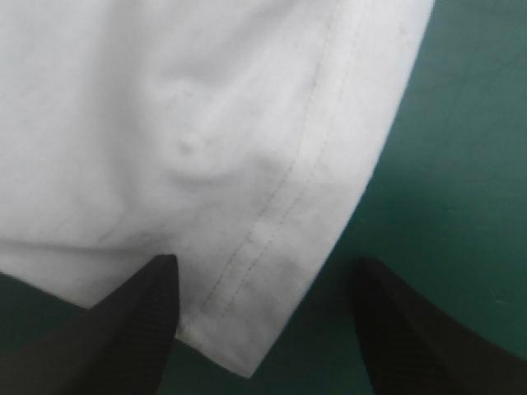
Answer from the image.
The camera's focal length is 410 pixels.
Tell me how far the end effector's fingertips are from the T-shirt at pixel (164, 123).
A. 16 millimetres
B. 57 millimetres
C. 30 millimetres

B

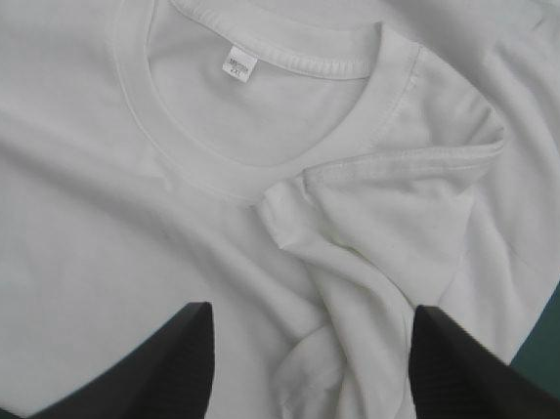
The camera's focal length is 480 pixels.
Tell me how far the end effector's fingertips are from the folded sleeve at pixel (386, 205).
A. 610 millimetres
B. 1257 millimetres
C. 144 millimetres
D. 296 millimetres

C

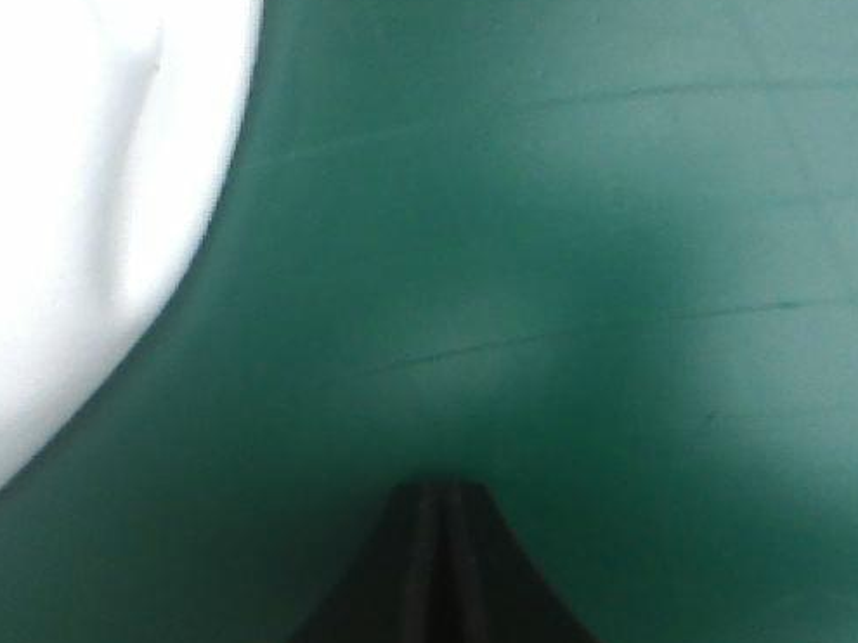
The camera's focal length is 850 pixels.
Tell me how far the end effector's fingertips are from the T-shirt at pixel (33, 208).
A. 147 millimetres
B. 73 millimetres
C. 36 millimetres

B

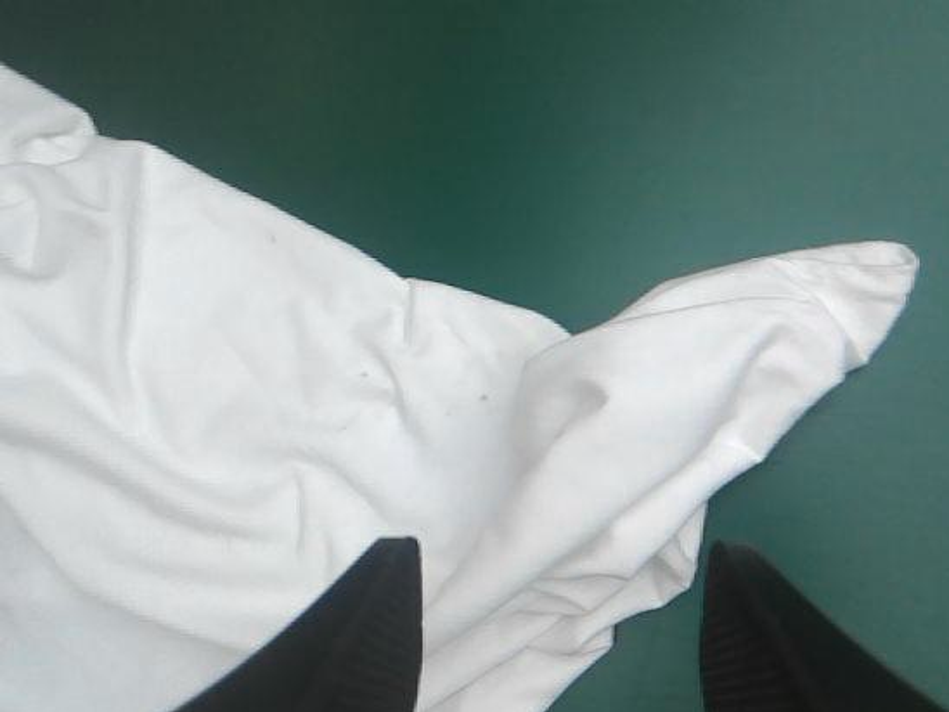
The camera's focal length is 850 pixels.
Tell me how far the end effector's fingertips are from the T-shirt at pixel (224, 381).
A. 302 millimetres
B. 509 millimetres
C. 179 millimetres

A

